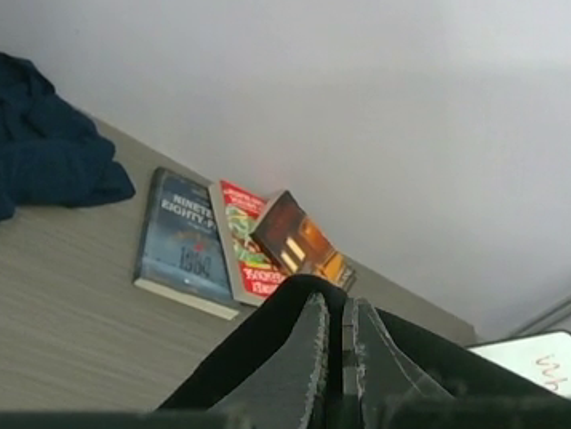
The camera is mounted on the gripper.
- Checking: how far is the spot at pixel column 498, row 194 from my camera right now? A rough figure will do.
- 102 cm.
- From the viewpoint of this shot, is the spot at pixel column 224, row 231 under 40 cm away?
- No.
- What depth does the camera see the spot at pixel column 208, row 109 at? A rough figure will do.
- 94 cm.
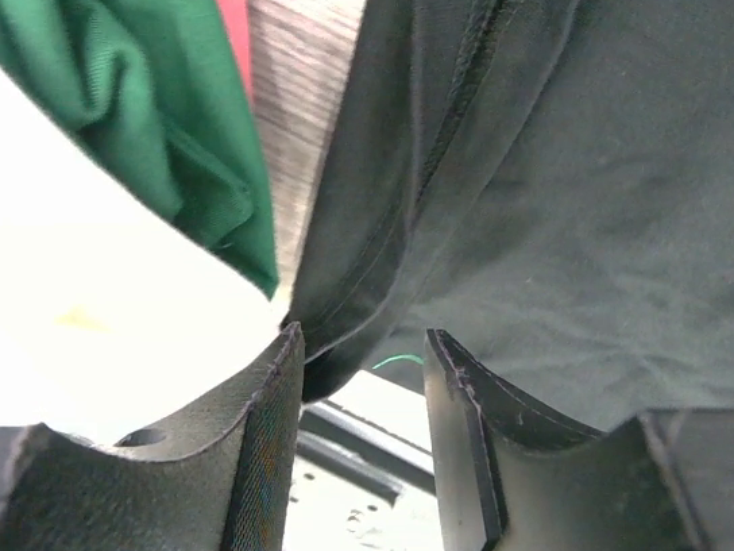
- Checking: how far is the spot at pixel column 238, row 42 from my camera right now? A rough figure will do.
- 15 cm.
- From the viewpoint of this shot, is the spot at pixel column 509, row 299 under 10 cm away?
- No.
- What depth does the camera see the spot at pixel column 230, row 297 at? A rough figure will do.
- 14 cm.
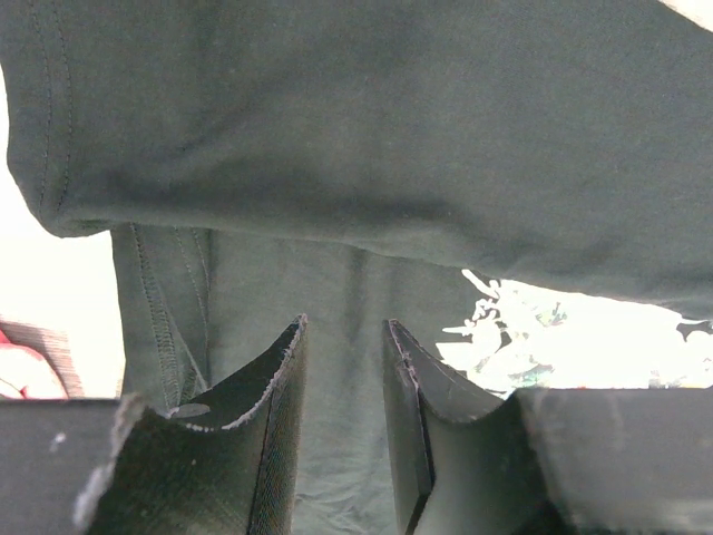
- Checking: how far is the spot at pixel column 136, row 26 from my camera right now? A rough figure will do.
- 14 cm.
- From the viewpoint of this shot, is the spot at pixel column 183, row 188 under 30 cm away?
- Yes.
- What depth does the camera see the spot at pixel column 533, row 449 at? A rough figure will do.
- 3 cm.
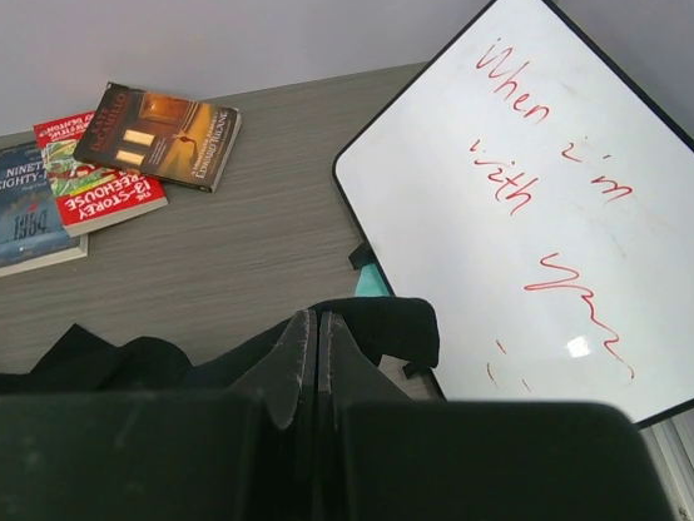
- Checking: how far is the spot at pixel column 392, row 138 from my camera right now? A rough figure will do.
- 57 cm.
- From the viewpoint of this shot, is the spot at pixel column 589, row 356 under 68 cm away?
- Yes.
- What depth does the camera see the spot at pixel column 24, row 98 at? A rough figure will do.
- 68 cm.
